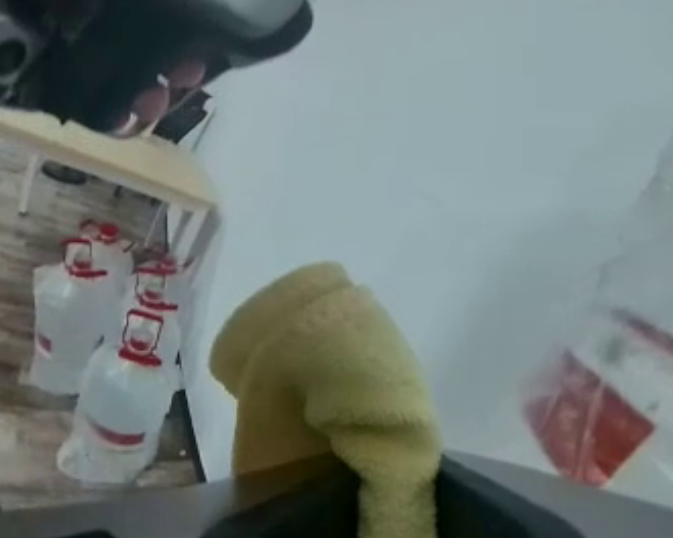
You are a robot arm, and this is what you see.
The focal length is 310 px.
> i need the depth for the spot at pixel <308, 188>
Report lengths in mm. Number only.
876
> Camera-to-spot at pixel <590, 113> range? Report lengths in mm. Number only.
356
> distance from camera to the spot at pixel <545, 45>? Report lengths in mm. Number only.
446
> What's the range from the camera to the spot at pixel <190, 192>? Report lengths in mm. Number only.
1242
> checking depth order, the spot at pixel <266, 145> or the spot at pixel <521, 157> nearer the camera?
spot at pixel <521, 157>
> Tell me how far into the scene the spot at pixel <296, 384> sits, measured from the camera. Report lengths in mm. Number only.
93
